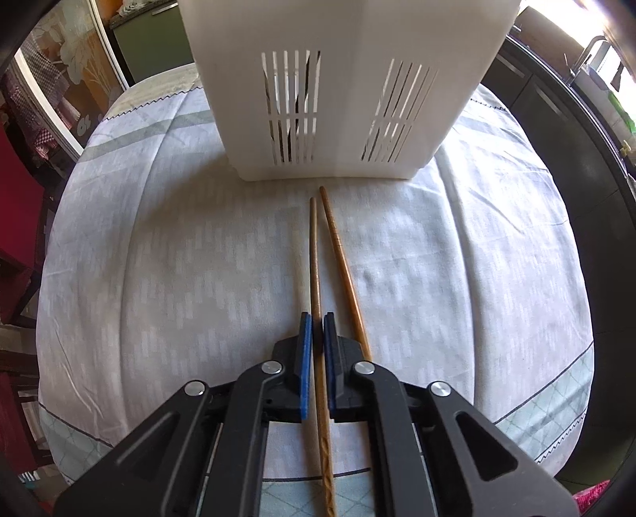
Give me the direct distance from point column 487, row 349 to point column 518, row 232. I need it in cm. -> 11.1 cm
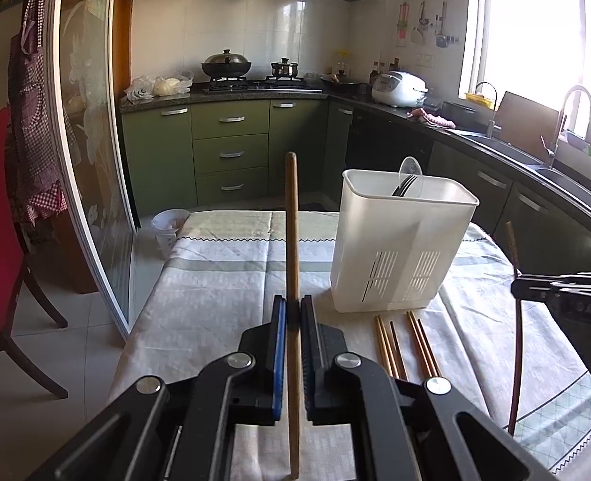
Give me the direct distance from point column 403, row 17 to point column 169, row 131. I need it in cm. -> 177.8 cm
